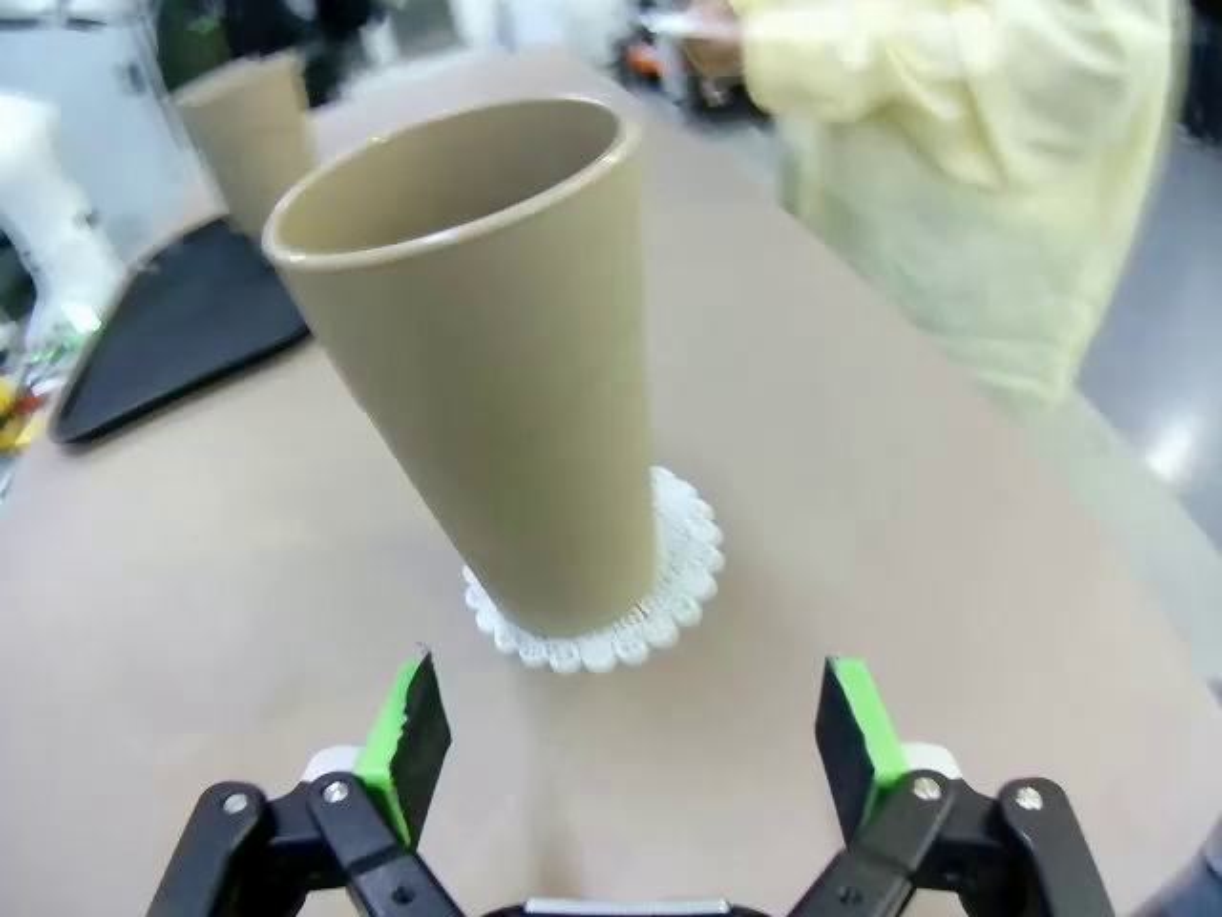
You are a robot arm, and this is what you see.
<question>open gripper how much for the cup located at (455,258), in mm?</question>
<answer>about 74 millimetres</answer>
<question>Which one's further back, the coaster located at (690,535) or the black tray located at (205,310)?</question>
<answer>the black tray</answer>
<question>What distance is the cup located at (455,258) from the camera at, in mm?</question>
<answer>about 116 millimetres</answer>
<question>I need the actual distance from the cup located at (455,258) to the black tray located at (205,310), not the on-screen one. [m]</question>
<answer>about 0.469 metres</answer>
